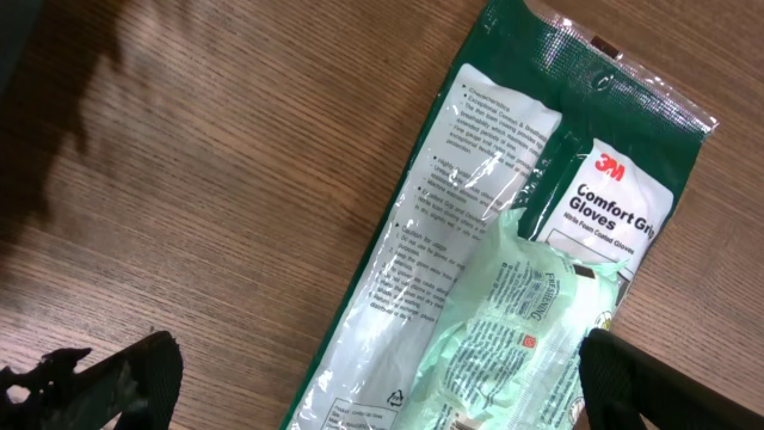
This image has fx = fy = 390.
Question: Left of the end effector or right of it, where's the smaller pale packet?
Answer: right

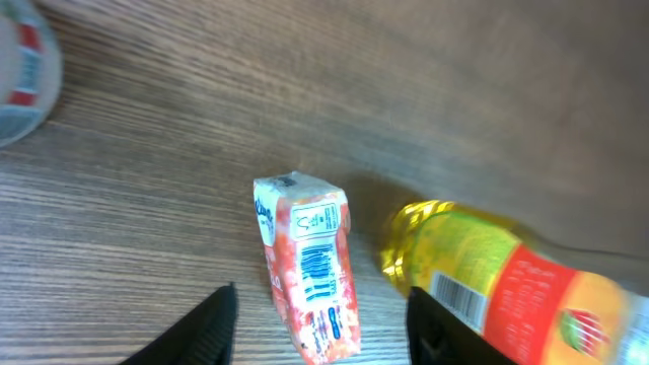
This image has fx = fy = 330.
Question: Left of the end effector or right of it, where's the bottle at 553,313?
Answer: right

